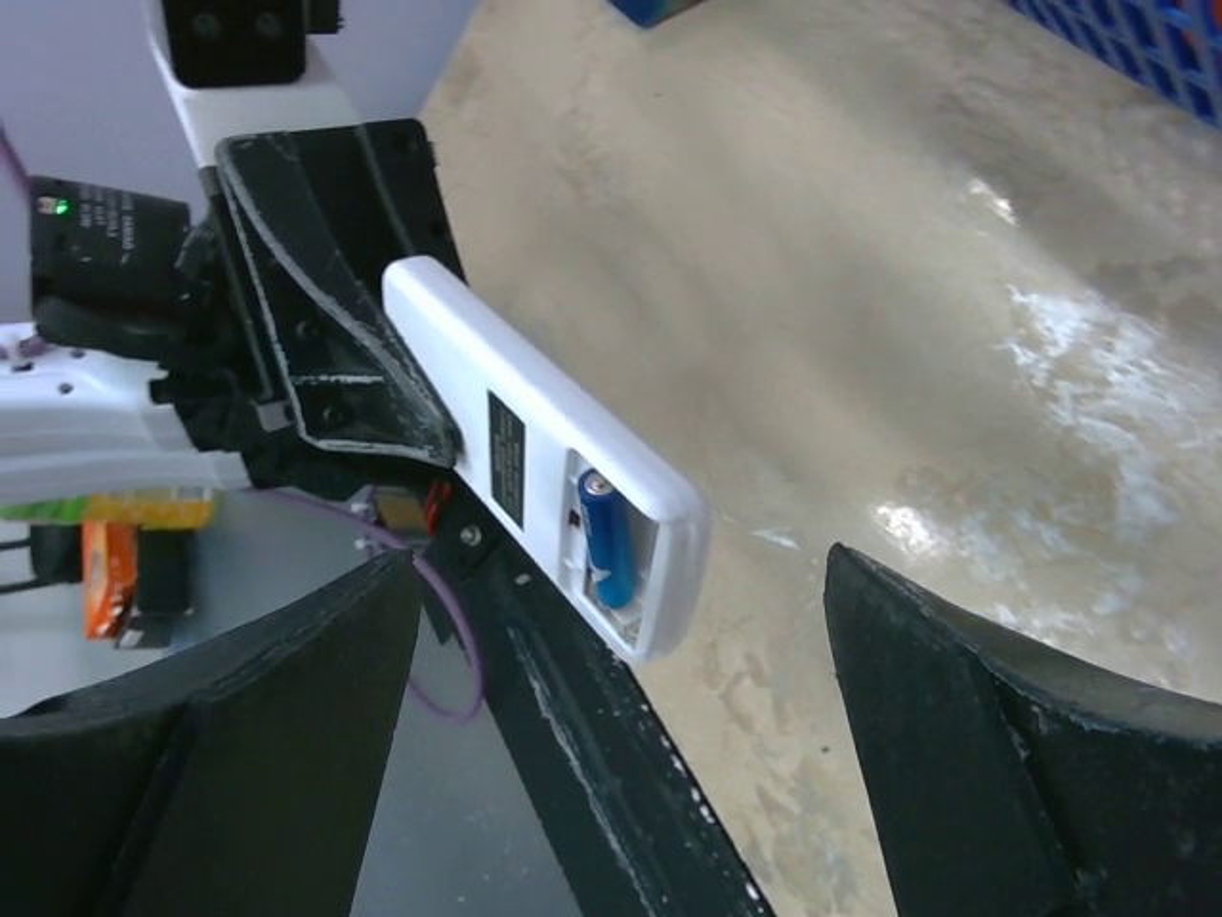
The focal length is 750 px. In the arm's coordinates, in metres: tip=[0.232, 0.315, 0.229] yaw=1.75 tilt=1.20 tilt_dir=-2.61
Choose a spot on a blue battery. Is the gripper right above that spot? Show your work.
Blue battery: at (604, 507)
Spot straight below the gripper: (655, 563)
Gap right in the image ≈ -0.009 m
Gap up in the image ≈ 0.013 m
Image right, in the arm's axes = (cos(yaw), sin(yaw)) = (cos(1.75), sin(1.75)) = (-0.178, 0.984)
Image up, in the arm's axes = (-sin(yaw), cos(yaw)) = (-0.984, -0.178)
Move = gap right × image right + gap up × image up = -0.009 × (-0.178, 0.984) + 0.013 × (-0.984, -0.178) = (-0.011, -0.011) m
New position = tip + move = (0.232, 0.315) + (-0.011, -0.011) = (0.221, 0.304) m
Distance to move = √((-0.011)² + (-0.011)²) = 0.016 m
Lined up (within 0.02 m)? 0.016 < 0.02, so yes
